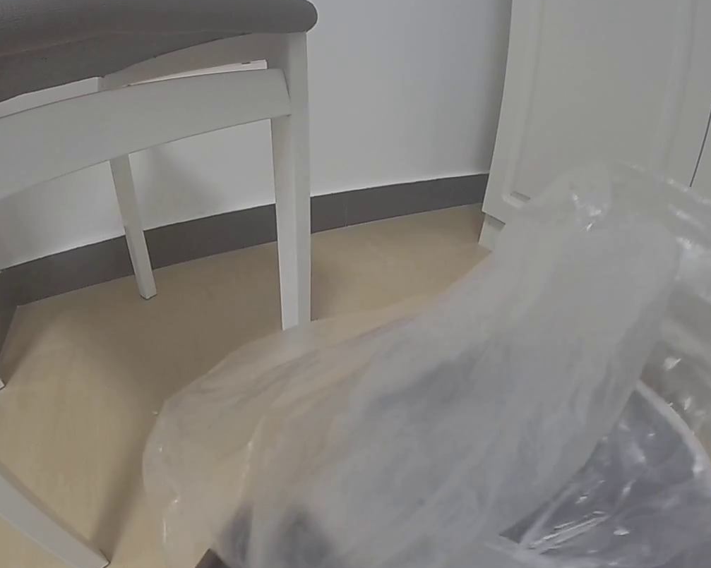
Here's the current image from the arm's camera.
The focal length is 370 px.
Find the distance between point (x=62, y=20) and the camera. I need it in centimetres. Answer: 10.4 centimetres
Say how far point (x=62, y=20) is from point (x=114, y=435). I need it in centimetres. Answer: 45.3 centimetres
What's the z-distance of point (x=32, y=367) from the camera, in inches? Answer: 17.2 inches
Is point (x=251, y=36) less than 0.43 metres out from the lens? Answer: Yes
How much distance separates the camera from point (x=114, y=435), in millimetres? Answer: 374 millimetres
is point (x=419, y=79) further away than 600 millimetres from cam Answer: Yes
